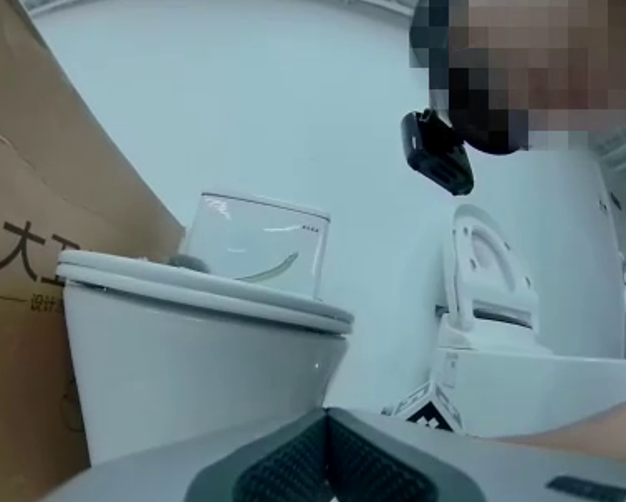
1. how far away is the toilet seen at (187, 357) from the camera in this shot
13.2 centimeters
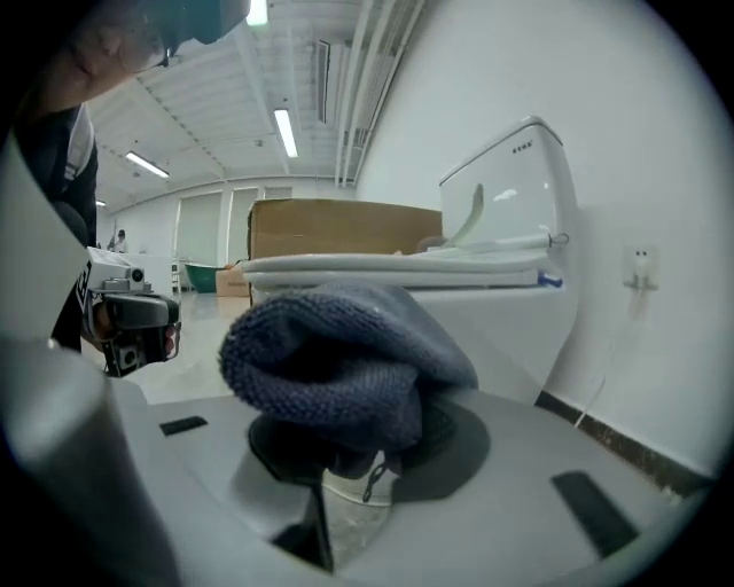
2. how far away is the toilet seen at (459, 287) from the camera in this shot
14.3 centimeters
